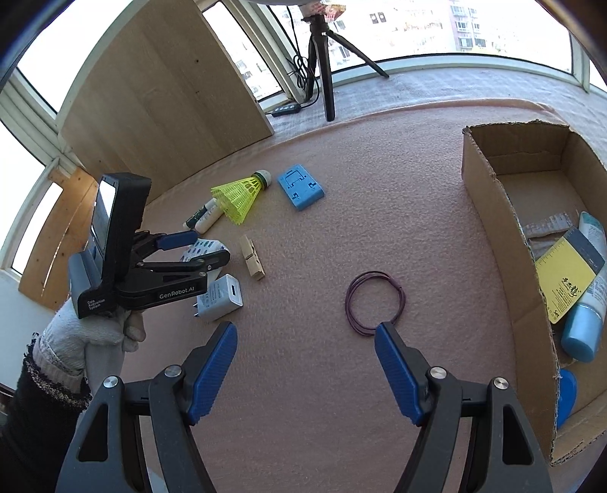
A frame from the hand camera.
Q: camera to the surface at (152, 339) distance pls
(Unit: centimetres)
A: 28.5
Q: camera to the surface at (350, 405) distance pls
(Unit: centimetres)
A: 15.4
Q: camera to the surface at (173, 277) distance pls
(Unit: centimetres)
A: 18.6
Q: camera to the surface at (202, 423) distance pls
(Unit: centimetres)
A: 19.3
Q: camera to the surface at (223, 333) distance pls
(Unit: centimetres)
A: 9.9
Q: camera to the surface at (300, 347) distance pls
(Unit: centimetres)
A: 19.3
Q: How far does the camera sit from the surface at (403, 281)? (Unit: centimetres)
A: 18.0
